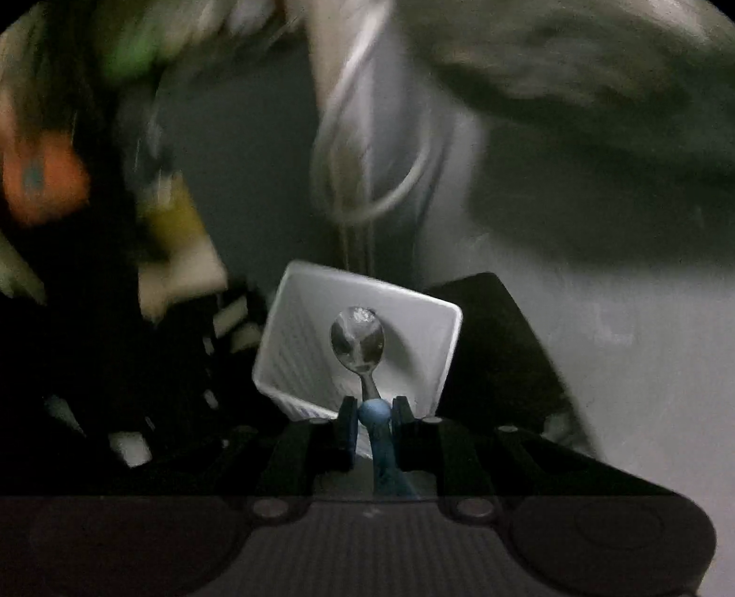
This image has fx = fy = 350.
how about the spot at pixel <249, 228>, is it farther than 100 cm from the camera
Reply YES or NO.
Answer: NO
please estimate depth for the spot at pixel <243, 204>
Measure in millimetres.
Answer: 671
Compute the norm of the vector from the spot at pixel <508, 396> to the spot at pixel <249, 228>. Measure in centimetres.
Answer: 56.7
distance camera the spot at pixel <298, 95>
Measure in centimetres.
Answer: 65.4
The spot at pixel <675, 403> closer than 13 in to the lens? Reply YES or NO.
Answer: YES
